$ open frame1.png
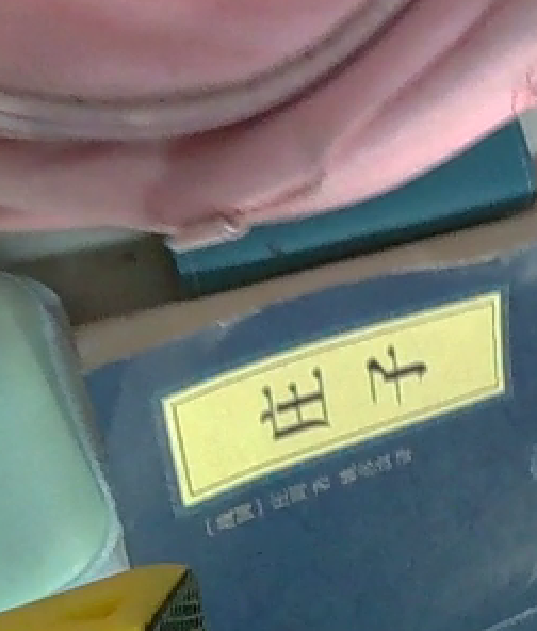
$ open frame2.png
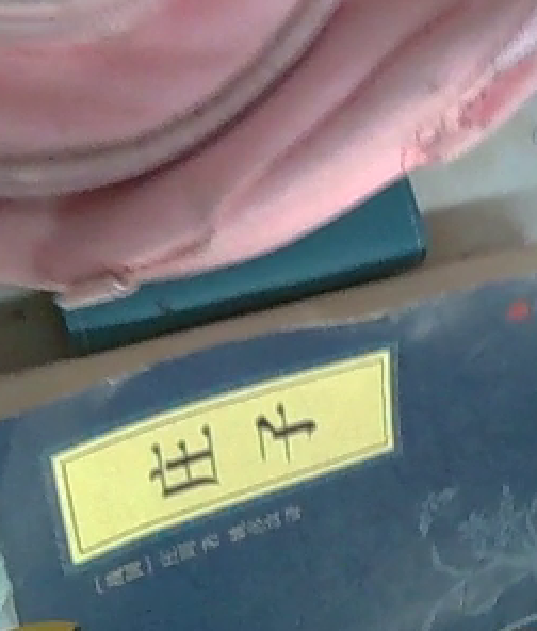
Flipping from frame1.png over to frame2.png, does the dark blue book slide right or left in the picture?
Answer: left
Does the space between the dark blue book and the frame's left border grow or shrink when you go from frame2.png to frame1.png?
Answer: grow
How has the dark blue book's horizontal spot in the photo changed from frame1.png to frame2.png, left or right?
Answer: left
